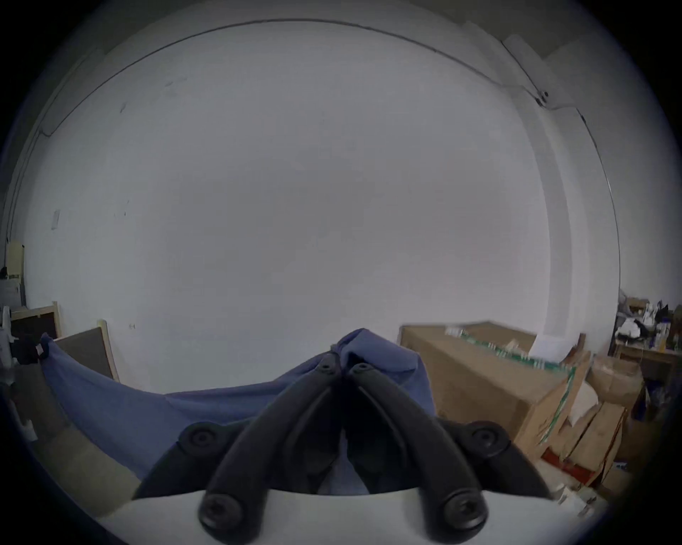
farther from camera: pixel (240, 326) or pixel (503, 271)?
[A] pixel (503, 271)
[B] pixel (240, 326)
[A] pixel (503, 271)
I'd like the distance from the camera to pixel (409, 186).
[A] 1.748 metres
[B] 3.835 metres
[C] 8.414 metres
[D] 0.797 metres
[D] 0.797 metres
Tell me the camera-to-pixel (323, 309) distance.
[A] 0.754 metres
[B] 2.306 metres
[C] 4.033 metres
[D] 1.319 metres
[A] 0.754 metres
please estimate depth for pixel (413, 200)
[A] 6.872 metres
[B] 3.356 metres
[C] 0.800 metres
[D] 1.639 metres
[C] 0.800 metres
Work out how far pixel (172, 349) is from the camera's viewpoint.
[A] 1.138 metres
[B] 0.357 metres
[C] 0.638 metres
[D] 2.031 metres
[C] 0.638 metres
